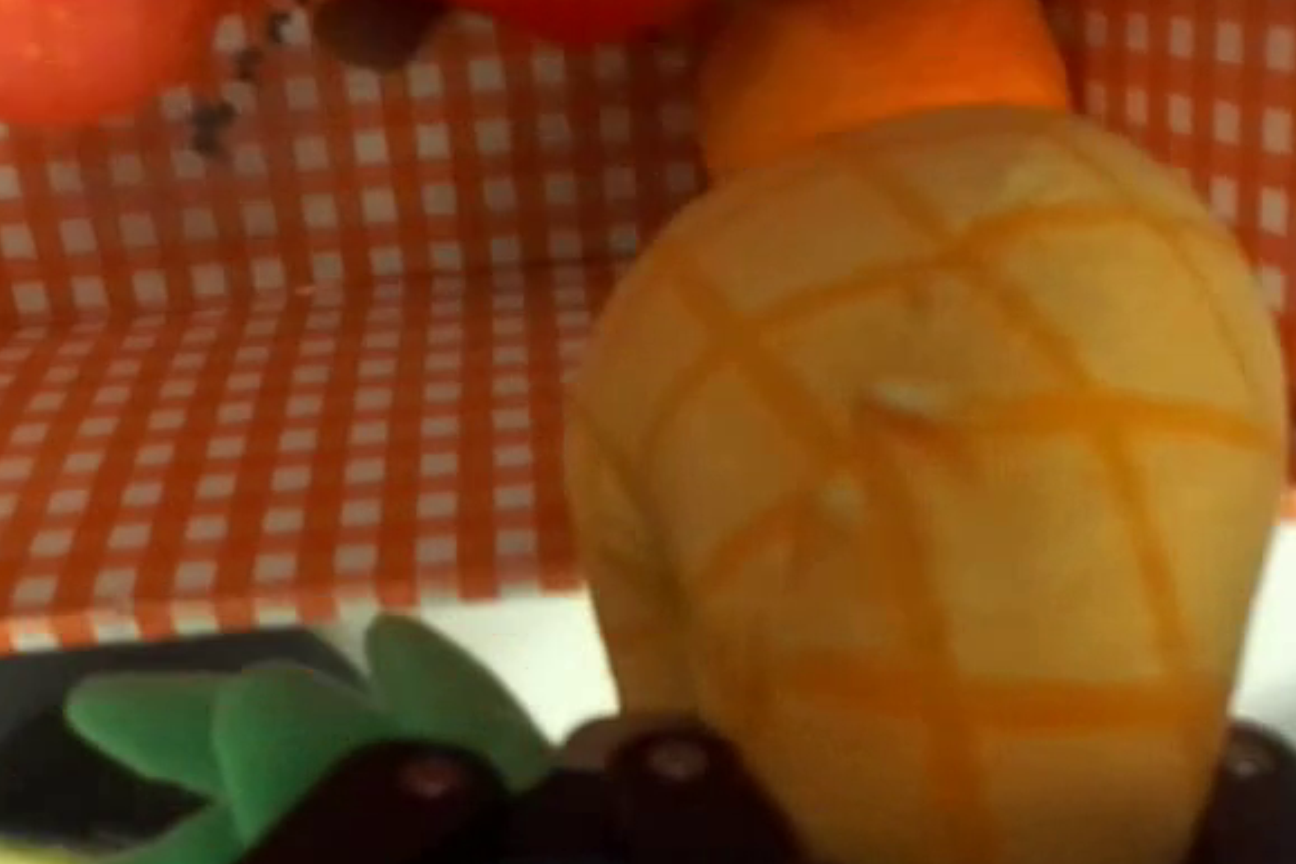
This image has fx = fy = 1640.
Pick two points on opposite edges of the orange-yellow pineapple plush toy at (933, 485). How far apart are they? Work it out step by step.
Actual size: about 5.8 cm
Edge pixels: (572, 404), (1264, 560)
Size in pixels = sqrt((1264 - 572)^2 + (560 - 404)^2) = 709 px
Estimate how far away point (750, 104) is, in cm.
24.8
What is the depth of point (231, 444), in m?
0.241
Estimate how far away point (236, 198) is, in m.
0.287
